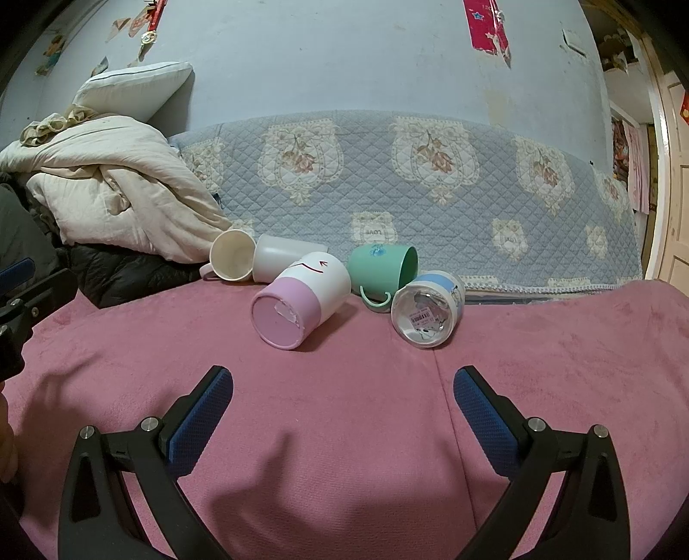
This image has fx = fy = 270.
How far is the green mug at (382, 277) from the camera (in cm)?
39.9
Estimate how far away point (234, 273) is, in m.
0.407
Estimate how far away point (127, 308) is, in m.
0.282
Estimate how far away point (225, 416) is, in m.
0.170
